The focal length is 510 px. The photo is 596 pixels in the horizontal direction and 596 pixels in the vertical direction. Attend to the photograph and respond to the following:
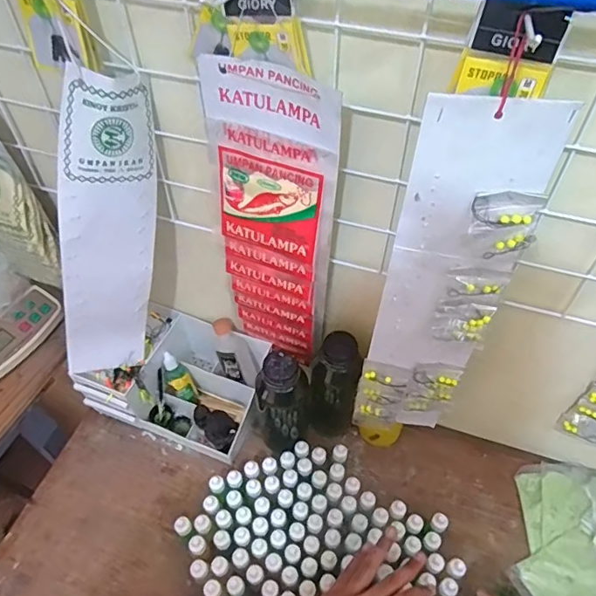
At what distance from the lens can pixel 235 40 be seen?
14.25 inches

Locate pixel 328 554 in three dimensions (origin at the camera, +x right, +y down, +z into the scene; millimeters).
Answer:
(34, 288, 573)

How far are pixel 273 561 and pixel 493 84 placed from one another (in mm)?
519

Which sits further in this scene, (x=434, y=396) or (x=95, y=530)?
(x=95, y=530)

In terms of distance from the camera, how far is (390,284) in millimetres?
453

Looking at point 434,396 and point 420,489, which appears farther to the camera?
point 420,489

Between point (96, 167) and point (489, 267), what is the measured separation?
1.135ft

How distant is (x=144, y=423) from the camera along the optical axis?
0.70 metres

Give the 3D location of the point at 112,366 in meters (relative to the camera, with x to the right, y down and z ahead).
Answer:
(-0.241, 0.088, 0.659)

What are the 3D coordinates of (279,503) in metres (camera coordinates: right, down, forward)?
(-0.022, 0.246, 0.608)

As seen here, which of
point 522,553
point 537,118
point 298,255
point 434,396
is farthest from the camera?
point 522,553

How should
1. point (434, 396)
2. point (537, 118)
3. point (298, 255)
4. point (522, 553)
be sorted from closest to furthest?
point (537, 118)
point (298, 255)
point (434, 396)
point (522, 553)

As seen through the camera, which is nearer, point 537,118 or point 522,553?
point 537,118

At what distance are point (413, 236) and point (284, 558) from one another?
0.40 meters

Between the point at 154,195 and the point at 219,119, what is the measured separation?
12.1 cm

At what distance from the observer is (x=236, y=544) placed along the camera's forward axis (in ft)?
1.91

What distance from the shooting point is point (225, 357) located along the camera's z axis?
69.0 centimetres

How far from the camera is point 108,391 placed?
66.3 centimetres

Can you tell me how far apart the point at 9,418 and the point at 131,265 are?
0.916 ft

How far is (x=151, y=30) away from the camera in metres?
0.41

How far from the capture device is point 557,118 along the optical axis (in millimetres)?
328

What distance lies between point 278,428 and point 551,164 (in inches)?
17.18

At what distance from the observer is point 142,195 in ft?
1.62
